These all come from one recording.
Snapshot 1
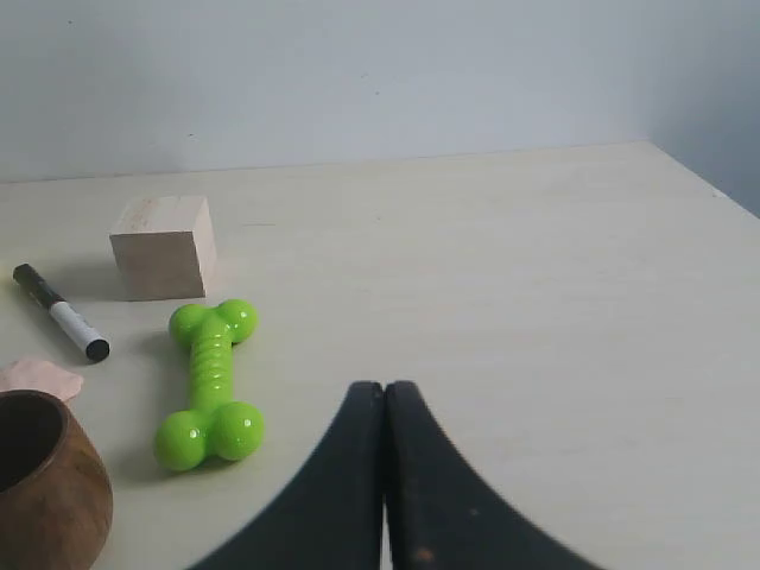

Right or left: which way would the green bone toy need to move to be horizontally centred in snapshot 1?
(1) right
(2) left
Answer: (1) right
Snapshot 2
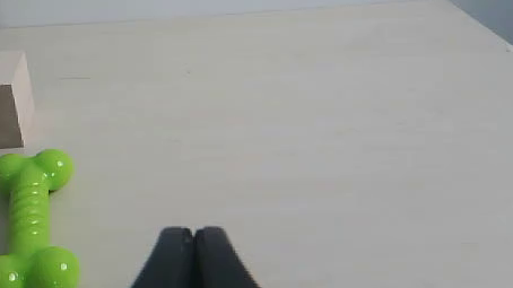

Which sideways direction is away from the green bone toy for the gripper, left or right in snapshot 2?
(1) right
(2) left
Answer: (1) right
